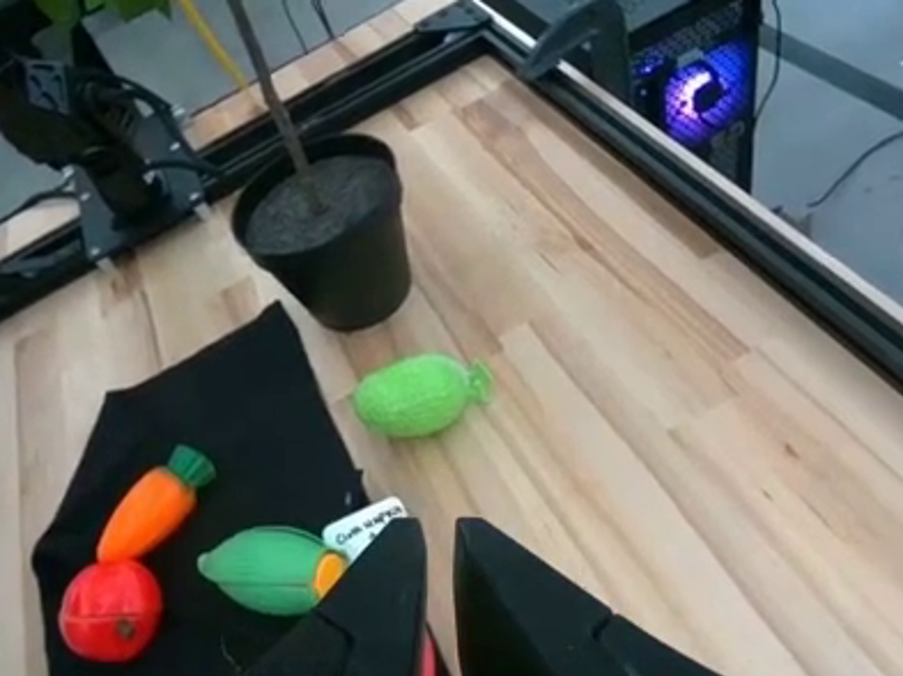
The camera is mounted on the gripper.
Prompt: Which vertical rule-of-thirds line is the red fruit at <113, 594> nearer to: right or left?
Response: left

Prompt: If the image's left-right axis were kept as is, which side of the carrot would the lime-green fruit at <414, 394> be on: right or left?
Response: right

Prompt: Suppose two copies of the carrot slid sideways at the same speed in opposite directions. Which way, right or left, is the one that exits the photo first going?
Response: left

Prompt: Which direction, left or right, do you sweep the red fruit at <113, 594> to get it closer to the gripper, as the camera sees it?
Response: right

